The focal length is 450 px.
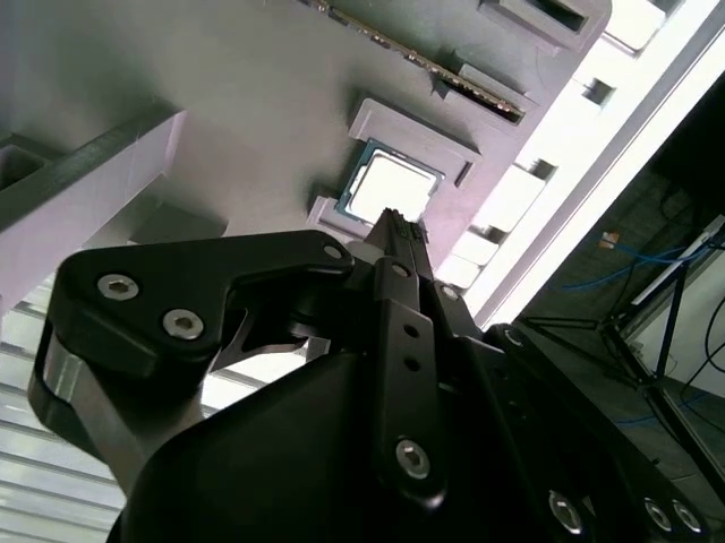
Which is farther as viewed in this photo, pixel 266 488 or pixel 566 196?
pixel 566 196

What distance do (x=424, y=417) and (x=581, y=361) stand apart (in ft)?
5.163

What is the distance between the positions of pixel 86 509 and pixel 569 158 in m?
0.450

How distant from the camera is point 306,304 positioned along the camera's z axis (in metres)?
0.110

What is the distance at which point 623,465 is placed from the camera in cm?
8.6

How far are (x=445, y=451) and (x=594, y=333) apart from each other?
4.657 feet

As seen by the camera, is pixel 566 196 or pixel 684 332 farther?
pixel 684 332

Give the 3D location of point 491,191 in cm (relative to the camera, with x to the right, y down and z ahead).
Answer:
(6.2, -3.7, 21.4)

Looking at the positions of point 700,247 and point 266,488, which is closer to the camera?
point 266,488

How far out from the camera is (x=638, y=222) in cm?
117.8

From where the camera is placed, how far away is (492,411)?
82 mm

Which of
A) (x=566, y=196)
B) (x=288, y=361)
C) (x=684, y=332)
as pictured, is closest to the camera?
(x=566, y=196)

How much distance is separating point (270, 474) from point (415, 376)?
0.032 metres

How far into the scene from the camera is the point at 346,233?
21.3 cm

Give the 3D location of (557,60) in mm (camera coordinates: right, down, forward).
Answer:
(80, -86, 182)

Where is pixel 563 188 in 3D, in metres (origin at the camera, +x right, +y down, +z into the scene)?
(0.100, -0.040, 0.220)

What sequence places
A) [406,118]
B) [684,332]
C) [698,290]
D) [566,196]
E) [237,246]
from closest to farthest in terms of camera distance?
[237,246], [406,118], [566,196], [698,290], [684,332]

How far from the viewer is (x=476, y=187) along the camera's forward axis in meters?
0.212

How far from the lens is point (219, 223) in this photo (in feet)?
0.730

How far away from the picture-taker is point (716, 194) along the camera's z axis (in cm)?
111.7

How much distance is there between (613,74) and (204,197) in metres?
0.192

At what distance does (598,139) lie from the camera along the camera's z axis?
20.7cm

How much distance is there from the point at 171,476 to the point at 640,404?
1.884 metres
